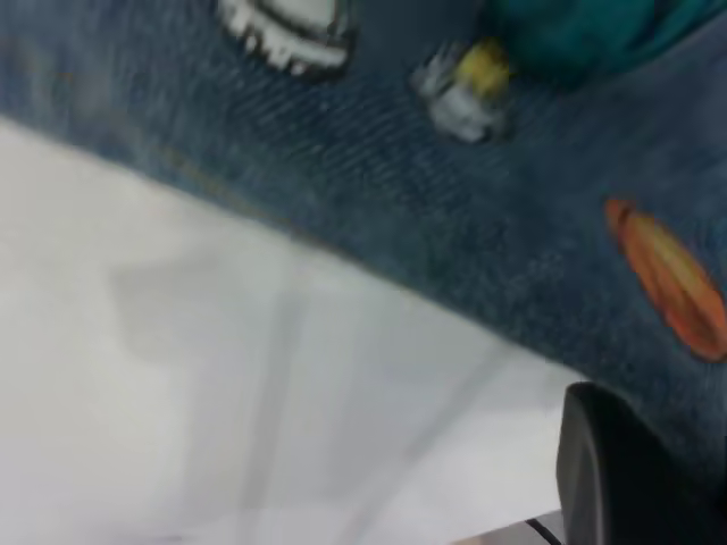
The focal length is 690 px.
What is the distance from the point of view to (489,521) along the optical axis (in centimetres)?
19.8

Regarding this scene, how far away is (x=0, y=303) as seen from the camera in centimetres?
14.5

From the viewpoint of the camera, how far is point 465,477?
7.43 inches

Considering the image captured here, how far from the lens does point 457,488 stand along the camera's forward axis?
19.0 centimetres

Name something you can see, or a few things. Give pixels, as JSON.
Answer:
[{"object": "orange basketball", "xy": [669, 279]}]
